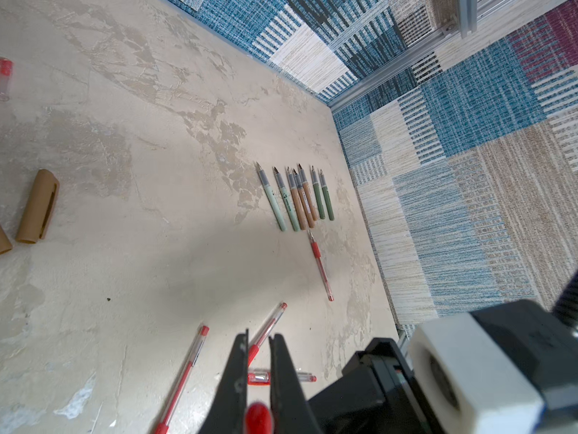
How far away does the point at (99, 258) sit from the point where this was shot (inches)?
8.1 inches
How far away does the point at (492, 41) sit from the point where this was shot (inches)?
25.9 inches
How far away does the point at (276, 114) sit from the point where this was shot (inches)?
21.3 inches
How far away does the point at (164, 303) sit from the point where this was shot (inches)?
9.6 inches
